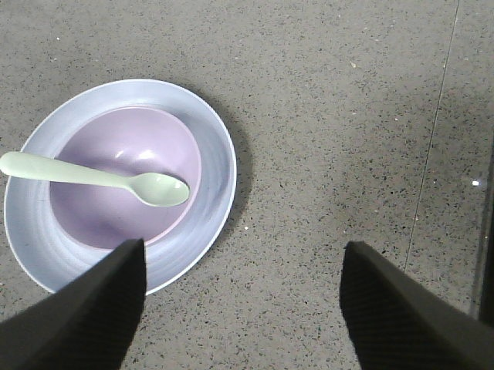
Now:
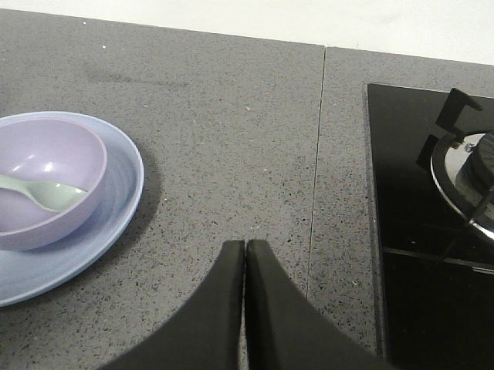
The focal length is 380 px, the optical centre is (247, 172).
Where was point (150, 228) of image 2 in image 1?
[242, 221]
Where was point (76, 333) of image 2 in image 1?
[182, 323]
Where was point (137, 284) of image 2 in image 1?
[232, 282]
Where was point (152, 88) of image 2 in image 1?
[243, 31]
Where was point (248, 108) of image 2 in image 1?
[353, 63]
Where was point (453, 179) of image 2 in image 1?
out of view
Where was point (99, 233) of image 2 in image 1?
[196, 229]
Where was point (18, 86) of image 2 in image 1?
[107, 27]
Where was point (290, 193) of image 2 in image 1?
[391, 192]
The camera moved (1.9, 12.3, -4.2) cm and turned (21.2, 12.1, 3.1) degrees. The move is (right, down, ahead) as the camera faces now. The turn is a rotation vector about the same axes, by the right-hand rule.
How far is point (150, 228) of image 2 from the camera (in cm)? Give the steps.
Match in image 1: (242, 221)
Lens distortion: small
Without the rotation = (242, 221) rotated by (-21.2, -12.1, -3.1) degrees = (161, 386)
Parallax in y = 386 − 228 = 158 px
Pixels from centre = 386 − 172 = 214 px
Depth = (focal length × move down − pixels from centre × move ahead) / parallax = (380 × 12.3 − 214 × (-4.2)) / 158 = (4674 − (-898.8)) / 158 = 5572.8 / 158 = 35.3 cm
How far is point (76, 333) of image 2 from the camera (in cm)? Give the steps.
Match in image 1: (182, 323)
Lens distortion: small
Without the rotation = (182, 323) rotated by (-21.2, -12.1, -3.1) degrees = (78, 554)
Parallax in y = 554 − 333 = 221 px
Pixels from centre = 554 − 172 = 382 px
Depth = (focal length × move down − pixels from centre × move ahead) / parallax = (380 × 12.3 − 382 × (-4.2)) / 221 = (4674 − (-1604.4)) / 221 = 6278.4 / 221 = 28.4 cm
